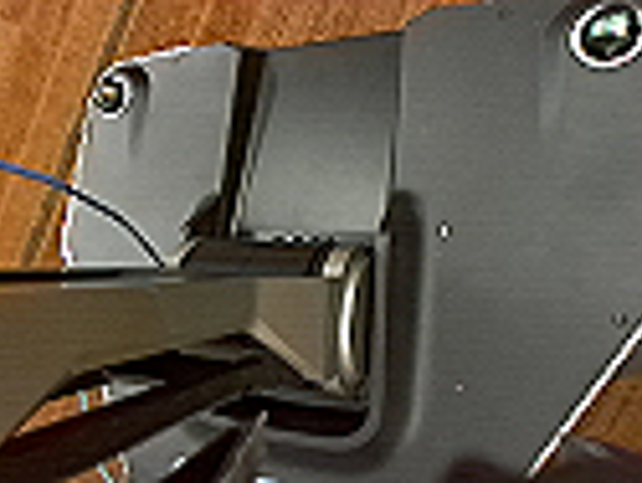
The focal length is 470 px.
Could you work out the distance between the surface at (274, 372) and the surface at (403, 146)?
A. 24.0 centimetres
B. 46.2 centimetres
C. 12.5 centimetres
D. 88.9 centimetres
A.
depth of the surface at (228, 244) relative to the surface at (274, 372), how much more
A. 1.3 centimetres
B. 2.4 centimetres
C. 8.3 centimetres
D. 4.5 centimetres
C.
closer to camera: the surface at (120, 23) or the surface at (346, 187)?
A. the surface at (120, 23)
B. the surface at (346, 187)
B.
Find the depth of the surface at (331, 321).
A. 33.1 centimetres
B. 61.1 centimetres
C. 112.6 centimetres
D. 17.9 centimetres
A.
Is the surface at (403, 146) in excess of 20 centimetres from the lens?
A. No
B. Yes
B.
So how far away from us is the surface at (315, 208) in this picture?
A. 334.3 centimetres
B. 48.8 centimetres
C. 92.7 centimetres
D. 176.1 centimetres
B.
Report the point-to-point distance between the surface at (331, 321) and the surface at (315, 208).
A. 9.0 centimetres
B. 4.5 centimetres
C. 2.2 centimetres
D. 18.3 centimetres
D.
